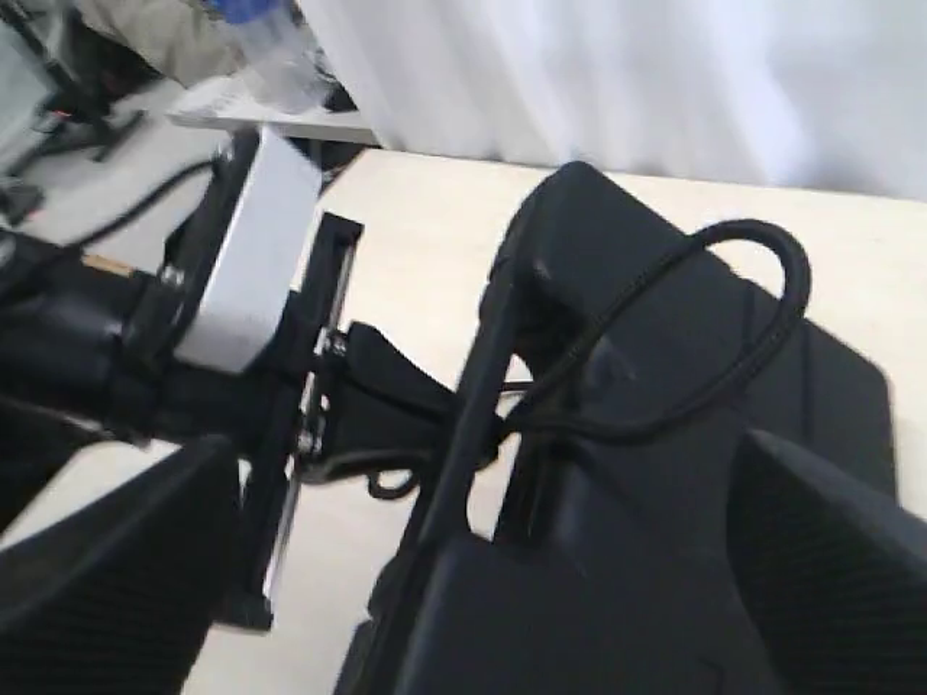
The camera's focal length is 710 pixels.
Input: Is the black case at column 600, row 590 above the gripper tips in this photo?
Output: no
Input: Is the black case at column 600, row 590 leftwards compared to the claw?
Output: no
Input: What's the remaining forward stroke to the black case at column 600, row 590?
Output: 0.102 meters
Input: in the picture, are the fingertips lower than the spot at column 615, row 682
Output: no
